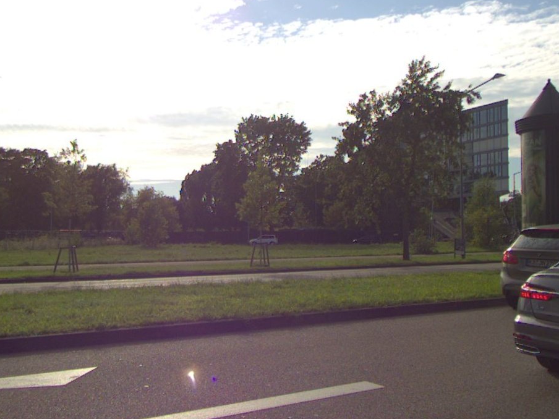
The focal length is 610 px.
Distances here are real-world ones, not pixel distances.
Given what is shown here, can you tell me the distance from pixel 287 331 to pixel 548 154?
488 inches

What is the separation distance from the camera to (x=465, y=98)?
1382 inches

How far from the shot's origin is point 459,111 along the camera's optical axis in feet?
113

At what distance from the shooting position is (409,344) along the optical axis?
7912mm

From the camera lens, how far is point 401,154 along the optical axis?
1456 inches

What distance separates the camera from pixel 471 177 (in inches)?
2509

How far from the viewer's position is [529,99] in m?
18.7

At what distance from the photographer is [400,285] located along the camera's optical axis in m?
12.8

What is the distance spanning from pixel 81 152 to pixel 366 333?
17.0 metres

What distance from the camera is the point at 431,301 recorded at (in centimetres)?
1149

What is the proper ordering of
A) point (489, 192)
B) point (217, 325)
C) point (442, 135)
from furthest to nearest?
1. point (489, 192)
2. point (442, 135)
3. point (217, 325)

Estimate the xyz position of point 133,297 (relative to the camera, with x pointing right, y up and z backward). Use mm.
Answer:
(-2369, -1369, -9589)

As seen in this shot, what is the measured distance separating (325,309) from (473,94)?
28543 mm

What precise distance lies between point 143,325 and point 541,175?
13923mm

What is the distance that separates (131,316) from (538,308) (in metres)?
4.82

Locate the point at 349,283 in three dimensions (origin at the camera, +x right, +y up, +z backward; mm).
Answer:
(1378, -1484, -12876)

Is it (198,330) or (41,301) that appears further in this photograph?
(41,301)

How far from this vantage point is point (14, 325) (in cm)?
686

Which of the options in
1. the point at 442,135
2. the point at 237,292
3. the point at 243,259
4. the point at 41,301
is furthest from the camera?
the point at 442,135

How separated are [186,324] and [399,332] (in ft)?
9.65

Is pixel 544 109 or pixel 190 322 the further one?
pixel 544 109

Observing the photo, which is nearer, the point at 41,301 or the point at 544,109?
the point at 41,301

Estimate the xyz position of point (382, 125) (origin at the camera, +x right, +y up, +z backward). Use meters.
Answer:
(5.07, 4.10, -32.47)
